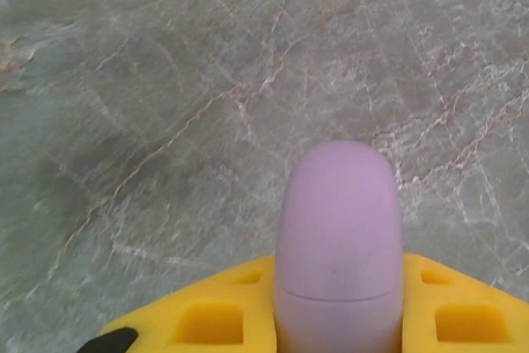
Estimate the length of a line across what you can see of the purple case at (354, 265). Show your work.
Actual span ≈ 2.0 cm
Edges: (274, 265), (403, 265)
Apparent span = 403 - 274 = 129 px
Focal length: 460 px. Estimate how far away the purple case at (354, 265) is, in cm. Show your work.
Depth = focal length · actual span / apparent span = 460 · 2.0 / 129 = 7.1 cm
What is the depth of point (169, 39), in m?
0.142
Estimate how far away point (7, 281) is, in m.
0.118
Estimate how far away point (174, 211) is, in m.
0.137
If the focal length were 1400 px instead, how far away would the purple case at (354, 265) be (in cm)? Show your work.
Depth = focal length · actual span / apparent span = 1400 · 2.0 / 129 = 21.7 cm
